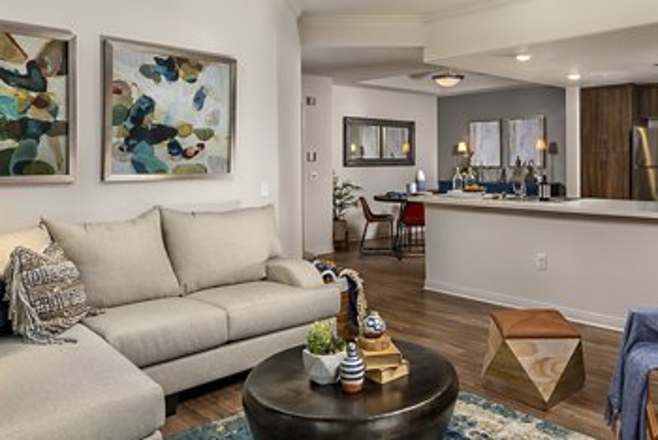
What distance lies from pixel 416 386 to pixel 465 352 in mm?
1766

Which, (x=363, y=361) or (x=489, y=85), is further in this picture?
(x=489, y=85)

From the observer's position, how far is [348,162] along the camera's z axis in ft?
29.9

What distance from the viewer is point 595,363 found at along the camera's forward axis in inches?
139

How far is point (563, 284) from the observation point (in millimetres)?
4604

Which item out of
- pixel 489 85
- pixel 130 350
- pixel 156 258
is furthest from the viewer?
pixel 489 85

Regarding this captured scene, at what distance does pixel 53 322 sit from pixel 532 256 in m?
3.51

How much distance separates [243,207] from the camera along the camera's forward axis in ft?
15.1

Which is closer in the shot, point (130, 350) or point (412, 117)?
point (130, 350)

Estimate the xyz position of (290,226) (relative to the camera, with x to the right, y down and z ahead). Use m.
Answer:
(-0.30, 0.05, 5.08)

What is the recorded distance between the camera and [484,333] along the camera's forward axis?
4.25 m

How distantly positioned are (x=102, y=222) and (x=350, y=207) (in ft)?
18.0

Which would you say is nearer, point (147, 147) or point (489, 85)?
point (147, 147)

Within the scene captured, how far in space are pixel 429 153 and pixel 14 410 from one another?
8.85 metres

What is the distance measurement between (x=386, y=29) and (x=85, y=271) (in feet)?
11.3

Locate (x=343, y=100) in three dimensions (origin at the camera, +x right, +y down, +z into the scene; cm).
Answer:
(24, -177, 895)

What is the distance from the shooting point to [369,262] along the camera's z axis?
295 inches

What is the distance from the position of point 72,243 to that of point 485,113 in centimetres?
756

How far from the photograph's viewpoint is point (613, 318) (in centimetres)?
424

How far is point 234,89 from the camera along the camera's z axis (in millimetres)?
4495

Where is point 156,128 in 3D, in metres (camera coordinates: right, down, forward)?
(-1.12, -0.61, 4.19)

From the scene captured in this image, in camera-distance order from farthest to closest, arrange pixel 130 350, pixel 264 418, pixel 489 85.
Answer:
pixel 489 85
pixel 130 350
pixel 264 418

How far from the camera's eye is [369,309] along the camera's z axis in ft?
16.6
